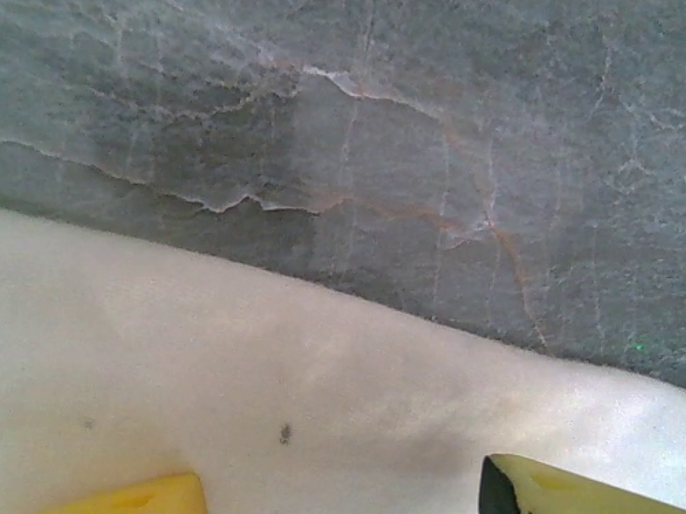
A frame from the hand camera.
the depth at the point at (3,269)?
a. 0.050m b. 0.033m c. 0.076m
c

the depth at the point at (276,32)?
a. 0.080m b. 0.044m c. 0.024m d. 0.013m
a

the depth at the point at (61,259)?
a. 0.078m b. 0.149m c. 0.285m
a

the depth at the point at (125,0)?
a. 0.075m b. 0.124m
a

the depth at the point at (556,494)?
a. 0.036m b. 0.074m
b

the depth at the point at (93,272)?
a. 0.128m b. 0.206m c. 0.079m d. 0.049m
c

